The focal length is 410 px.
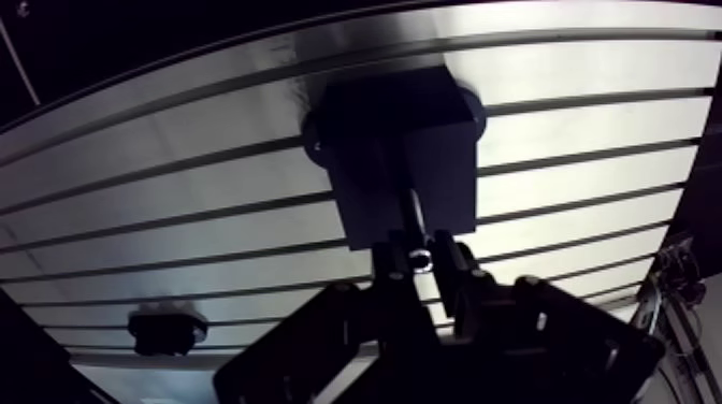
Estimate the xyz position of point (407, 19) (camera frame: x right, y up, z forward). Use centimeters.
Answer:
(3.5, 10.6, 21.6)

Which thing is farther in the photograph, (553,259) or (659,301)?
(659,301)

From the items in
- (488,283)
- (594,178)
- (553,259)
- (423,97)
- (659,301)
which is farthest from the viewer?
(659,301)

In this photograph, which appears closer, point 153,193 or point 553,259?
point 153,193

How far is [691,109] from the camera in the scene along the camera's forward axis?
0.789ft

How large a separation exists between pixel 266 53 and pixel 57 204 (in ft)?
0.794

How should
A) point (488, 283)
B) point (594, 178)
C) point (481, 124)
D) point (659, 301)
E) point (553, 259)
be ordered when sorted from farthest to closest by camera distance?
point (659, 301) > point (553, 259) > point (594, 178) > point (481, 124) > point (488, 283)

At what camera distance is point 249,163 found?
0.925 ft

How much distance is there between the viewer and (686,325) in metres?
1.539

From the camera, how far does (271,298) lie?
0.385 meters

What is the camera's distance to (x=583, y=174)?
288 millimetres

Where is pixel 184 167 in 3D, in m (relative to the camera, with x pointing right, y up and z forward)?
(-0.118, 0.029, 0.285)

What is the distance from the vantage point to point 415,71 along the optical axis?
23.3 centimetres

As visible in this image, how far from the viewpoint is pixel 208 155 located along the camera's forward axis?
280 millimetres

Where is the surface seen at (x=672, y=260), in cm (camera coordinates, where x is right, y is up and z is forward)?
(171.4, -28.5, 164.8)

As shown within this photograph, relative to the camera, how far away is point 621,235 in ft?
1.106

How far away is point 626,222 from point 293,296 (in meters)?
0.328

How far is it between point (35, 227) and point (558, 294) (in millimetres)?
428

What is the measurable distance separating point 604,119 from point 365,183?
0.193 m

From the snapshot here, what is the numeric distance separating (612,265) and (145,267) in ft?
1.566

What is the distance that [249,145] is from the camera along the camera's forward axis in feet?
0.904

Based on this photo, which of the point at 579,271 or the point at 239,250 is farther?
the point at 579,271

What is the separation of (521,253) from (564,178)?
0.088 m
